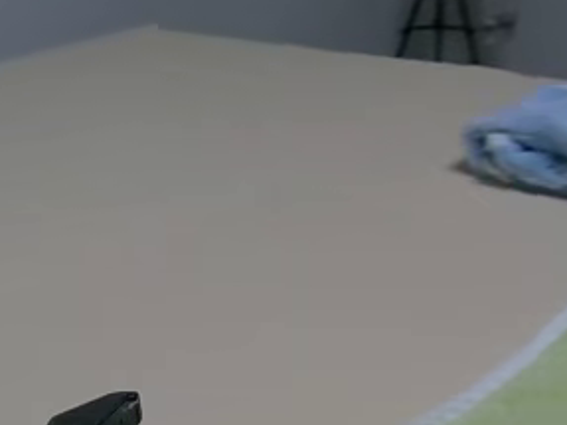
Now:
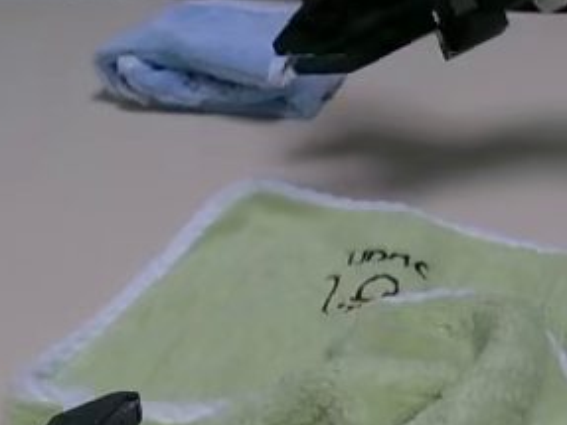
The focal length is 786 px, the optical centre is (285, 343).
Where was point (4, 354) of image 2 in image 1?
[379, 411]
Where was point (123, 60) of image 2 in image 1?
[492, 137]
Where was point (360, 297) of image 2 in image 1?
out of view
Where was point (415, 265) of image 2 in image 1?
out of view
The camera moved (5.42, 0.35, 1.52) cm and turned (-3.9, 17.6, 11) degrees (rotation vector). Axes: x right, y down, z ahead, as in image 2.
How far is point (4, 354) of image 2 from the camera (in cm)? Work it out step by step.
Same point in image 1: (379, 411)
Lens distortion: small
Without the rotation = (379, 411) rotated by (3.9, -17.6, -11) degrees = (143, 362)
Parallax in x = 143 - 4 = 139 px
Pixels from centre = 143 - 285 = -142 px
Depth = (focal length * move right - pixels from centre * move ahead) / parallax = (786 * 5.42 - (-142) * 1.52) / 139 = (4260.12 - (-215.84)) / 139 = 4475.96 / 139 = 32.2 cm
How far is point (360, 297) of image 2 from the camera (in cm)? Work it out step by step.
Same point in image 1: out of view, so can't triangulate
Depth by eye ~ 34.5 cm
